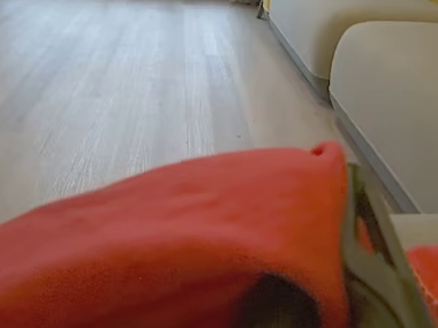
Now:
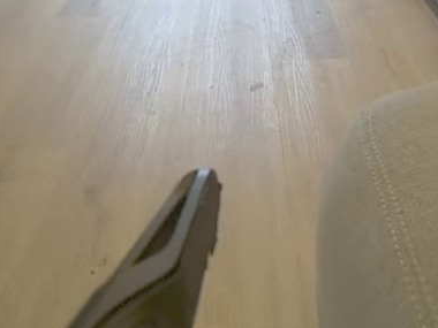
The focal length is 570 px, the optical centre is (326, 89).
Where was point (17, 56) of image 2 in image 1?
out of view
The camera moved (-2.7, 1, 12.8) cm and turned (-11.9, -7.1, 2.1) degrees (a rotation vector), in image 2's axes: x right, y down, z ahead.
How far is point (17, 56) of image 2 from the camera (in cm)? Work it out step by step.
Same point in image 1: out of view, so can't triangulate
Estimated depth: about 133.3 cm
